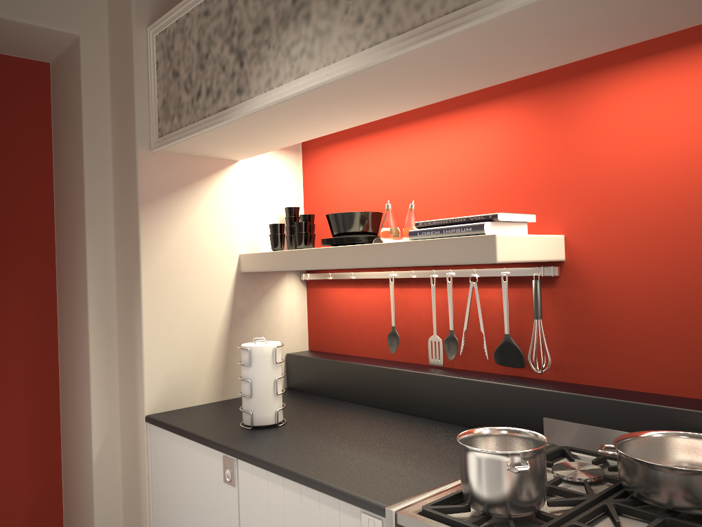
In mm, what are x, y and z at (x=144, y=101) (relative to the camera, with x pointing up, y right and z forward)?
(642, -836, 2460)

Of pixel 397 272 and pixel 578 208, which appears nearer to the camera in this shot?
pixel 578 208

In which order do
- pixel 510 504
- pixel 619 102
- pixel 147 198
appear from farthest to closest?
pixel 147 198
pixel 619 102
pixel 510 504

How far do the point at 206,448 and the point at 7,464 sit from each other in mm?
1257

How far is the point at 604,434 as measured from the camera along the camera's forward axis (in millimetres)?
1717

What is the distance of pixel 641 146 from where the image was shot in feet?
5.80

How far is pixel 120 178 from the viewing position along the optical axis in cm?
256

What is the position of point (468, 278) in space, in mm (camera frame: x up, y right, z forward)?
(-68, 433, 2240)

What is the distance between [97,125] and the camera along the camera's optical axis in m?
2.60

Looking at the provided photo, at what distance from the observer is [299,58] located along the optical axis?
174cm

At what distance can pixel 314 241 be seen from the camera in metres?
2.73

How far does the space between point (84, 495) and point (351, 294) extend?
144cm

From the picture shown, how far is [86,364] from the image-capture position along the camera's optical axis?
2583 millimetres

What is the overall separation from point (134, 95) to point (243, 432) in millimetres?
1395

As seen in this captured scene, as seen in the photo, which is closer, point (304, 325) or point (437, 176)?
point (437, 176)

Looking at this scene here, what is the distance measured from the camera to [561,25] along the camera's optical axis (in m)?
1.30

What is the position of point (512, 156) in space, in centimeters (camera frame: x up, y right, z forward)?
(36, 56, 209)

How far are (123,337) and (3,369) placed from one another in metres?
0.62

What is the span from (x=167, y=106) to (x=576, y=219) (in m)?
1.58

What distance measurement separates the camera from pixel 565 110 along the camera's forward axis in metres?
1.94

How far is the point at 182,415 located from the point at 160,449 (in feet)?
0.48

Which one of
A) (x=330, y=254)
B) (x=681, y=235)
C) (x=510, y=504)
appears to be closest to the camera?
(x=510, y=504)

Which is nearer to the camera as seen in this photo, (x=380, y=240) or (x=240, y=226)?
(x=380, y=240)
